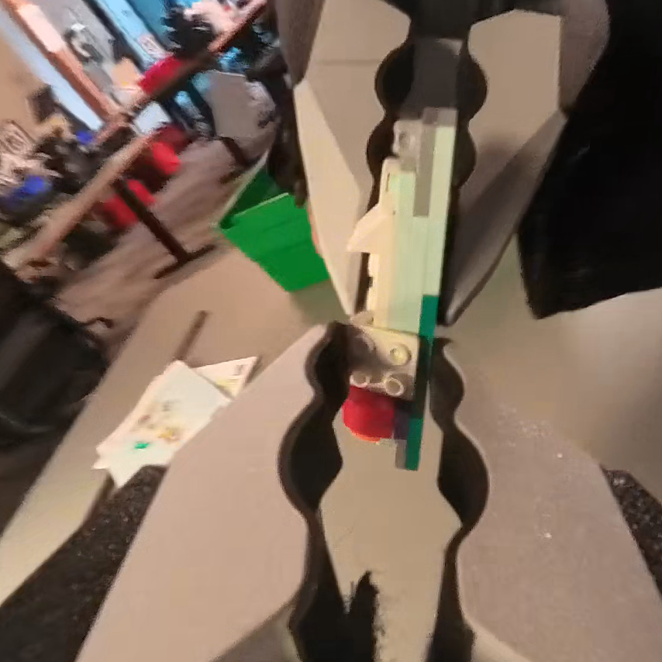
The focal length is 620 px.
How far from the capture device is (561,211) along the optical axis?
0.861 ft

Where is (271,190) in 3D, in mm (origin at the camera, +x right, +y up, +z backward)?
(-59, 146, -713)

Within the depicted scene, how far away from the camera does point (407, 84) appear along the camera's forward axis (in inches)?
7.29

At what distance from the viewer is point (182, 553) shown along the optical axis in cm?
7.9

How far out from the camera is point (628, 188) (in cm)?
25.5

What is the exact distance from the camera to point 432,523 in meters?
0.328

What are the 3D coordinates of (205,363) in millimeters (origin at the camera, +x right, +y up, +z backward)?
(-129, -41, -682)

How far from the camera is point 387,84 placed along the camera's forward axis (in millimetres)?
177

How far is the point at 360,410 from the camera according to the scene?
141 mm

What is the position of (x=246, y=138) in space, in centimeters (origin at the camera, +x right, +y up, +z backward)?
(-61.8, 143.9, -516.1)

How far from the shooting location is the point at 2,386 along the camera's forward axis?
215.5 centimetres

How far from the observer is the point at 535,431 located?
10.0 centimetres
